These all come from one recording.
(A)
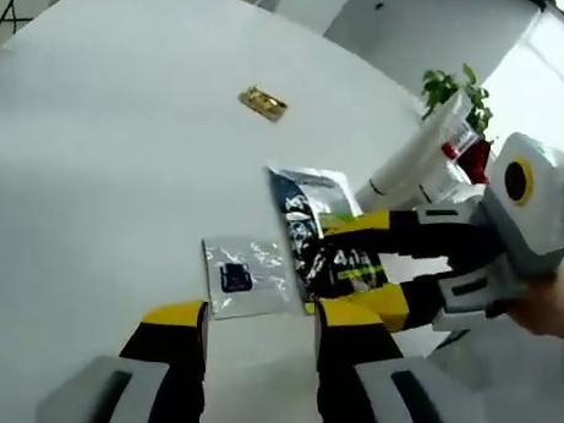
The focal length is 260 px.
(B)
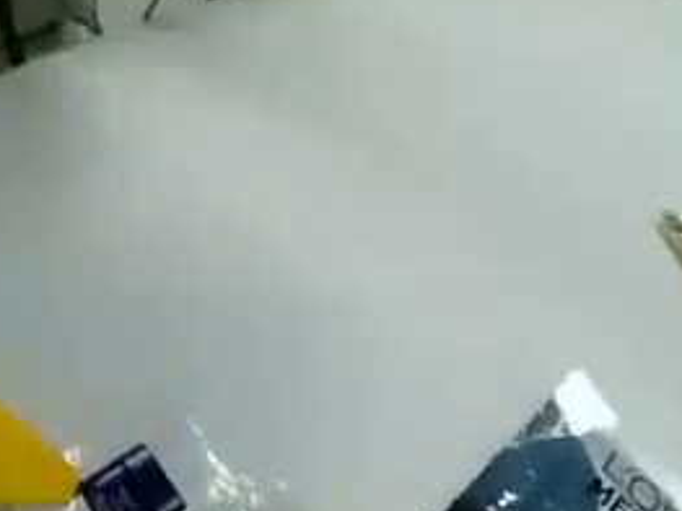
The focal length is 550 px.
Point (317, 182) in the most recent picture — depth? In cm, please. 22.9
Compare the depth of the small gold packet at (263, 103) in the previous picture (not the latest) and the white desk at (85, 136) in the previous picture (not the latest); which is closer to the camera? white desk
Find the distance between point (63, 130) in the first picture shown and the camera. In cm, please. 16.0
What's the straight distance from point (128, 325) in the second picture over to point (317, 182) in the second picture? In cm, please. 10.1
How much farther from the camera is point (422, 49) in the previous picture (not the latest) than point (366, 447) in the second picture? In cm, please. 198.1
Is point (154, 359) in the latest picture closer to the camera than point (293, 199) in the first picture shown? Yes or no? yes
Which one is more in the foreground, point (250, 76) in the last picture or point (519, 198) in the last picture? point (519, 198) in the last picture
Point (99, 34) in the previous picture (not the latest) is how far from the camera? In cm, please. 25.1
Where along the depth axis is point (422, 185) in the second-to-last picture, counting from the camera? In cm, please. 25.2
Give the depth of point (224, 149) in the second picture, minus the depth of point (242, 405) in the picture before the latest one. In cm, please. 11.3
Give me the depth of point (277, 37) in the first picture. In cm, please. 60.8
